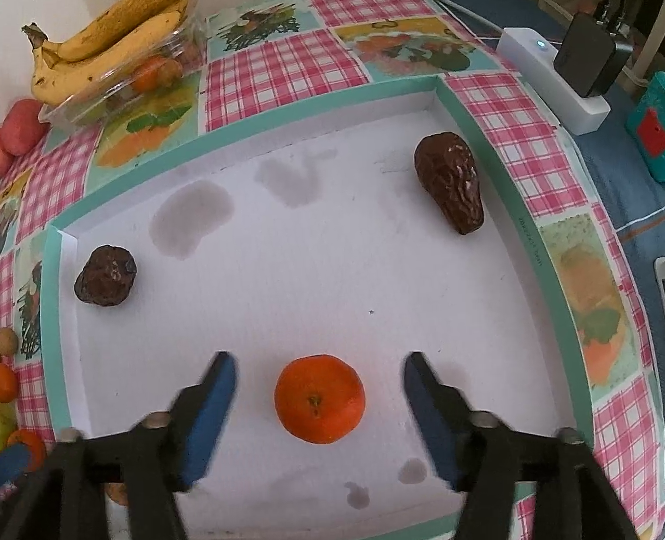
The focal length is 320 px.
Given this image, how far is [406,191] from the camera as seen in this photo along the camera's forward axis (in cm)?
17.6

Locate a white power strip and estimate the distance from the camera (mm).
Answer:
[553,79], 180 mm

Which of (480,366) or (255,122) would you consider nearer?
(480,366)

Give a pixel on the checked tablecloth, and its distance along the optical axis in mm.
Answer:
(277, 69), 222 mm

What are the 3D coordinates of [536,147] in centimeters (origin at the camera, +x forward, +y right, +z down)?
(18.1, 14.6, -8.7)

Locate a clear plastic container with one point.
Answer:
(111, 95)

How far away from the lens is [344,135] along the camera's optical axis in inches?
7.55

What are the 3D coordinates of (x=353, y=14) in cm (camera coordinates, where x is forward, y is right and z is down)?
(25.4, 2.6, -26.7)

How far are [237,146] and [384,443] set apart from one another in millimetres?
189

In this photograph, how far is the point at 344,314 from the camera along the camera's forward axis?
16.0 centimetres

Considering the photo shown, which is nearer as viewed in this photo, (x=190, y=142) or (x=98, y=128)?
(x=190, y=142)

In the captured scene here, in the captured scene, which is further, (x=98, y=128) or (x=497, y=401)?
(x=98, y=128)

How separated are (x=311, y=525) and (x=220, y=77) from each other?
334mm

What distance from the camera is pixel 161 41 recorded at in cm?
18.4

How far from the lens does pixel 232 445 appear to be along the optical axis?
0.473ft

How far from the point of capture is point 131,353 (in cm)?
16.3

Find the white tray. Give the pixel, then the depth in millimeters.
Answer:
(267, 136), 184 millimeters

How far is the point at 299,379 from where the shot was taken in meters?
0.125

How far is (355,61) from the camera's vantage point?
0.214m

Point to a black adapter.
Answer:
[589,56]

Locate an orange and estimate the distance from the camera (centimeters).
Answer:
[319,399], 11.9 centimeters

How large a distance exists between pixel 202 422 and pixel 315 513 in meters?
0.105

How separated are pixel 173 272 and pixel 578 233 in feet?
0.852
